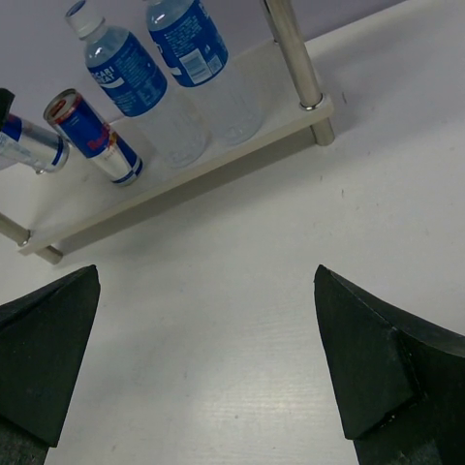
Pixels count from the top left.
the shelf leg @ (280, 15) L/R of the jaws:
right
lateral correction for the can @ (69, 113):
left
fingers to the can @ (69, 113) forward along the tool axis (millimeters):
300
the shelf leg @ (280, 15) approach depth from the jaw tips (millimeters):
306
